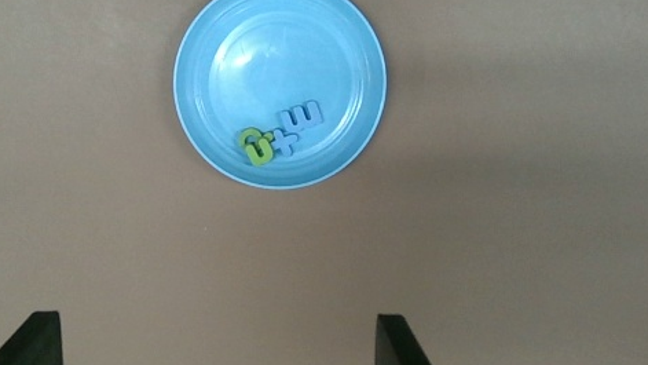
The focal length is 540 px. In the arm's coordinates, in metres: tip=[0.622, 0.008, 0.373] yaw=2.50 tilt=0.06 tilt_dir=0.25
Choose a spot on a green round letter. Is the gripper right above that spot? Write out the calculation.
Green round letter: at (256, 145)
Where the gripper would land: (255, 156)
Offset right in the image ≈ 0.001 m
Offset up in the image ≈ 0.010 m
Image right, in the arm's axes = (cos(yaw), sin(yaw)) = (cos(2.50), sin(2.50)) = (-0.801, 0.598)
Image up, in the arm's axes = (-sin(yaw), cos(yaw)) = (-0.598, -0.801)
Move = offset right × image right + offset up × image up = 0.001 × (-0.801, 0.598) + 0.010 × (-0.598, -0.801) = (-0.007, -0.007) m
Target = tip + move = (0.622, 0.008) + (-0.007, -0.007) = (0.615, 0.001) m
Distance to move = √((-0.007)² + (-0.007)²) = 0.010 m
Lined up (within 0.02 m)? 0.010 < 0.02, so yes
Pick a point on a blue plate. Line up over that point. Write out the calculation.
Blue plate: at (220, 39)
Where the gripper would land: (255, 156)
Offset right in the image ≈ -0.031 m
Offset up in the image ≈ 0.113 m
Image right, in the arm's axes = (cos(yaw), sin(yaw)) = (cos(2.50), sin(2.50)) = (-0.801, 0.598)
Image up, in the arm's axes = (-sin(yaw), cos(yaw)) = (-0.598, -0.801)
Move = offset right × image right + offset up × image up = -0.031 × (-0.801, 0.598) + 0.113 × (-0.598, -0.801) = (-0.043, -0.109) m
Target = tip + move = (0.622, 0.008) + (-0.043, -0.109) = (0.579, -0.101) m
Distance to move = √((-0.043)² + (-0.109)²) = 0.117 m
Lined up already (within 0.02 m)? 0.117 ≥ 0.02, so no
